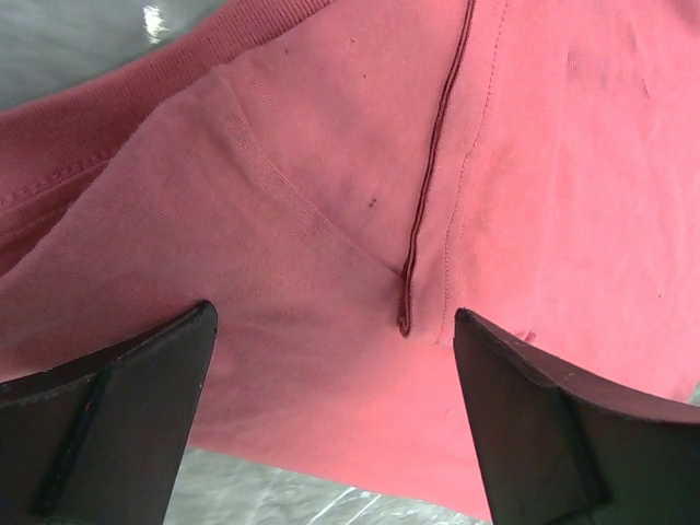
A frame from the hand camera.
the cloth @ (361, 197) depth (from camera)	0.159 m
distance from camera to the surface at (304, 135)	0.138 m
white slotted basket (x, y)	no white slotted basket visible
